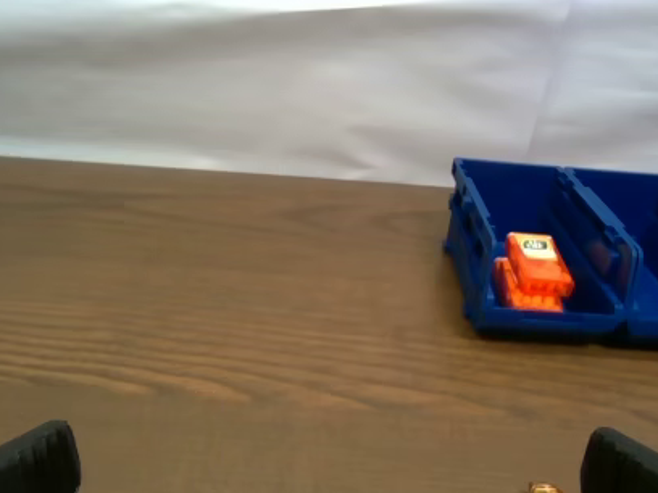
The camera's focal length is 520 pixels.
<question>Does the end effector need a leftward or rightward shift to align with the orange box at (533,255)?</question>
<answer>Right</answer>
<question>What is the depth value of the orange box at (533,255)? No need to be exact.</question>
<answer>~0.40 m</answer>
